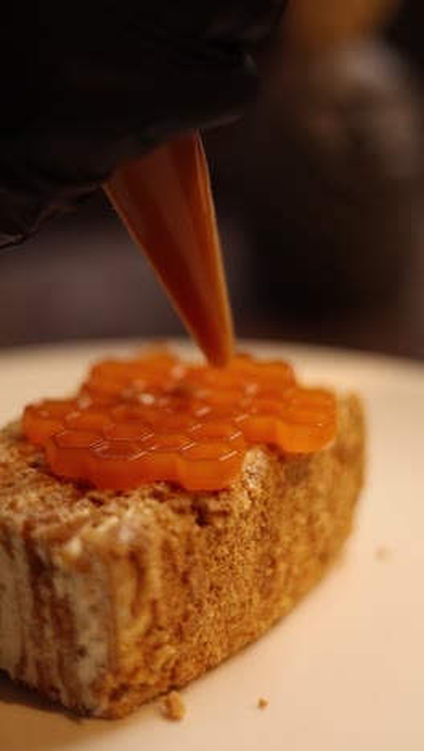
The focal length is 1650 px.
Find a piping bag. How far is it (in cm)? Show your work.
Pixel: (179, 236)
Edge pixels: (151, 153), (222, 365)
Size in pixels = sqrt((222 - 151)**2 + (365 - 153)**2) = 224 px
Actual size ~ 4.0 cm
Distance from the camera = focal length * actual size / size in pixels = 1650 * 4.0 / 224 = 29.5 cm
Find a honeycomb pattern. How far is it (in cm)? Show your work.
Pixel: (177, 422)
Edge pixels: (26, 435), (334, 406)
Size in pixels = sqrt((334 - 26)**2 + (435 - 406)**2) = 309 px
Actual size ~ 6.3 cm
Distance from the camera = focal length * actual size / size in pixels = 1650 * 6.3 / 309 = 33.6 cm
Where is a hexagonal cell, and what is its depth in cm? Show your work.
Pixel: (209, 451)
Edge pixels: (182, 453), (236, 450)
Size in pixels = sqrt((236 - 182)**2 + (453 - 450)**2) = 54 px
Actual size ~ 1.1 cm
Distance from the camera = focal length * actual size / size in pixels = 1650 * 1.1 / 54 = 33.6 cm
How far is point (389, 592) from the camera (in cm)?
35.0
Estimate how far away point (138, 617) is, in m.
0.299
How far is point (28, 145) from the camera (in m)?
0.253
